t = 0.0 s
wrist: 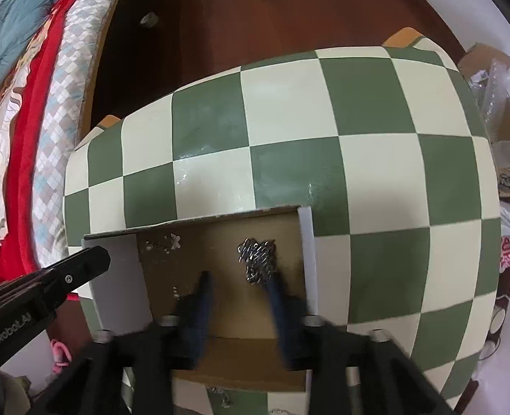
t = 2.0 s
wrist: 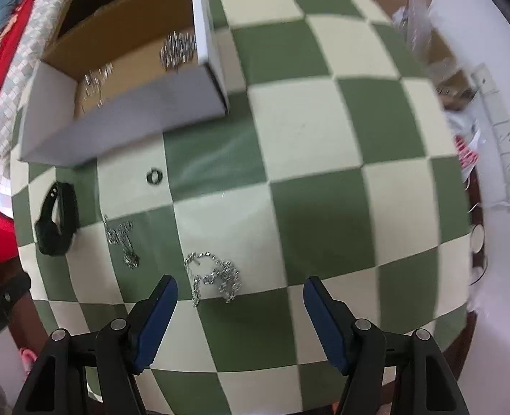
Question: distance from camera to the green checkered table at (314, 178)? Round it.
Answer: 0.16 m

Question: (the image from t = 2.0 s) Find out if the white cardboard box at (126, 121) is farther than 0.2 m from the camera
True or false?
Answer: false

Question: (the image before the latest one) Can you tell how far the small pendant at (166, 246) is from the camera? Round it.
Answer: 0.20 m

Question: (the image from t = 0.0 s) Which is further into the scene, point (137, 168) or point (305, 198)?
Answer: point (137, 168)

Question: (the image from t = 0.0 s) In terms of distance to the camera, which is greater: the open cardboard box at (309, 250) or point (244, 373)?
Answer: point (244, 373)

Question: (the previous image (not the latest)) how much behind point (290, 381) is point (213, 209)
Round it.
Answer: 0.08 m

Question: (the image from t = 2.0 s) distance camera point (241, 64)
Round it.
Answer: 0.16 m

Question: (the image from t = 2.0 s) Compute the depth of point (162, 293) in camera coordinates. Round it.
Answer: 0.09 m

